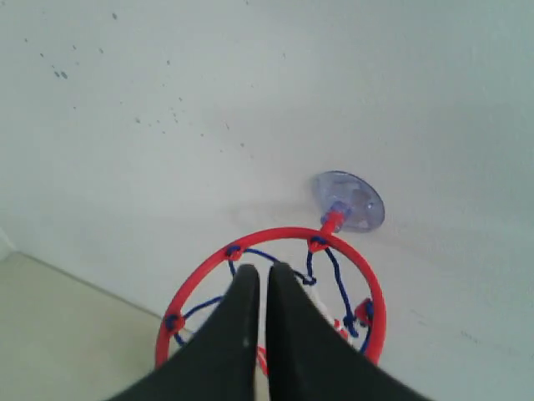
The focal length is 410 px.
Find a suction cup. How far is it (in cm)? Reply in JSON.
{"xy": [342, 192], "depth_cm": 22.2}
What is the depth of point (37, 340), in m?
0.57
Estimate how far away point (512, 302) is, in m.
0.20
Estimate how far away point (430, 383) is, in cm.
27.2
